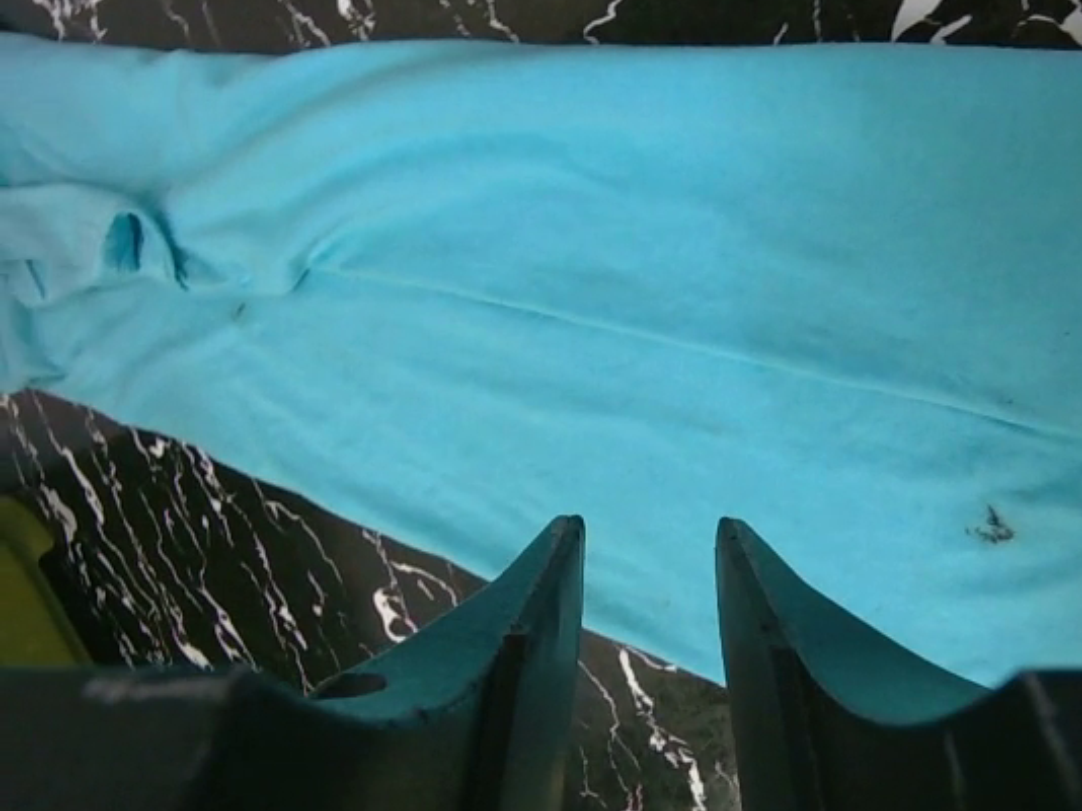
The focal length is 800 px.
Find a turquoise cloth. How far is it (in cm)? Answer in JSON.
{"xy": [929, 311], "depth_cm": 21.2}
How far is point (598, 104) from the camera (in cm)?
23.6
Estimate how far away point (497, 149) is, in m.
0.257
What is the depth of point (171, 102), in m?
0.315
